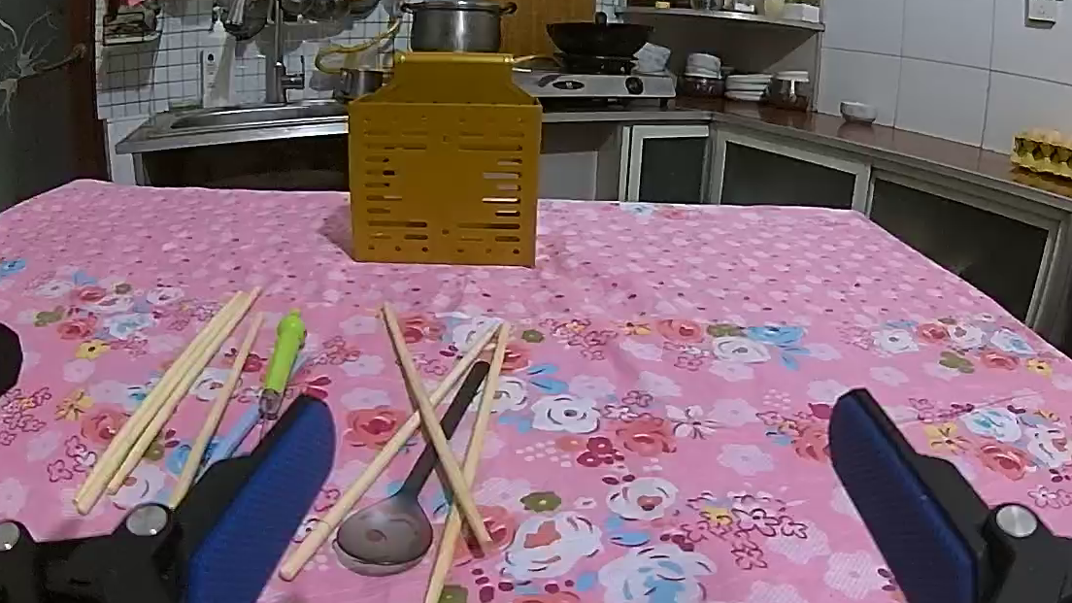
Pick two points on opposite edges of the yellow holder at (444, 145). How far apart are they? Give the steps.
Physical size: about 15.0 cm
Edges: (348, 155), (538, 161)
Size in pixels = sqrt((538 - 348)^2 + (161 - 155)^2) = 190 px
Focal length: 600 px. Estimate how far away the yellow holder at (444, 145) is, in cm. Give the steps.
Depth = focal length * physical size / size in pixels = 600 * 15.0 / 190 = 47.4 cm
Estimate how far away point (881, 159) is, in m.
1.229
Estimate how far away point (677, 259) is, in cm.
51.8
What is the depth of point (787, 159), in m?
1.484
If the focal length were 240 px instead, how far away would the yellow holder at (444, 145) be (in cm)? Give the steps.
Depth = focal length * physical size / size in pixels = 240 * 15.0 / 190 = 18.9 cm
